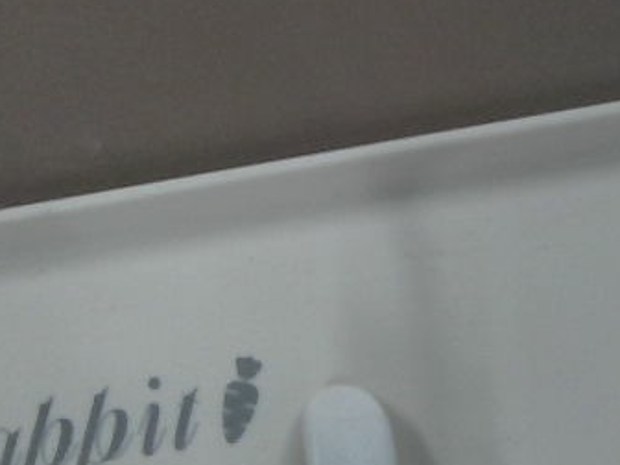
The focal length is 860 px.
Guess how far the point at (453, 4) is from the lens. Report lengths in inches.
7.4 inches
Give me the range from the camera to the point at (135, 347). Report lengths in inches.
7.2 inches
Where along the depth axis is the point at (336, 150), counting from the camera? Report lengths in inches.
7.3 inches
From where this photo was taken, how far away is the point at (189, 262)? Report lengths in inches.
7.3 inches
